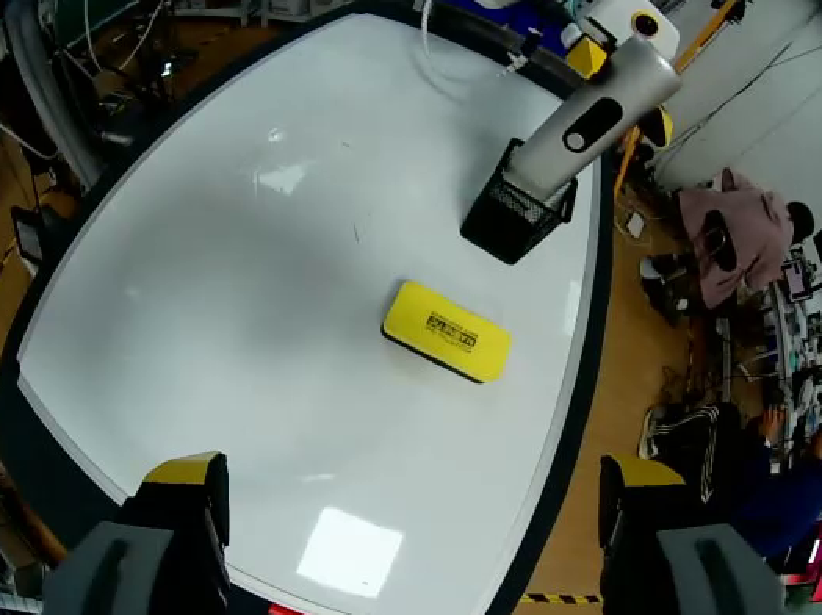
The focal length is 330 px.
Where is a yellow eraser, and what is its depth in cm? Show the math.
Position in the image: (425, 321)
Edges: (391, 304), (503, 364)
Size in the image = sqrt((503 - 391)^2 + (364 - 304)^2) = 127 px
Physical size ≈ 10.9 cm
Depth = focal length * physical size / size in the image = 330 * 10.9 / 127 = 28.3 cm
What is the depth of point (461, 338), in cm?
27.6
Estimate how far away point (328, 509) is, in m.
0.230
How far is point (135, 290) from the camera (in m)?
0.235
